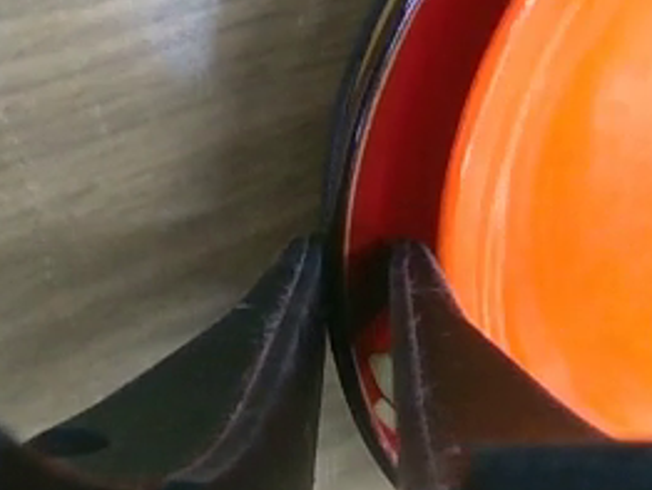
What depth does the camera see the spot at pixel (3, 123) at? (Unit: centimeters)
The spot at pixel (3, 123) sits about 14.6 cm away.
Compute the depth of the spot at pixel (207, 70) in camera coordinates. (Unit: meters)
0.154 m from the camera.
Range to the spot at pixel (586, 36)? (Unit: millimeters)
145 mm or so.
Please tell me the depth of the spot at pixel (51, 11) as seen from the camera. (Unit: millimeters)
That's 141 mm.
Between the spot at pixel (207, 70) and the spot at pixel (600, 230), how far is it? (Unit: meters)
0.072 m or so.
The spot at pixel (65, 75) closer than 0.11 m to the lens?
No.
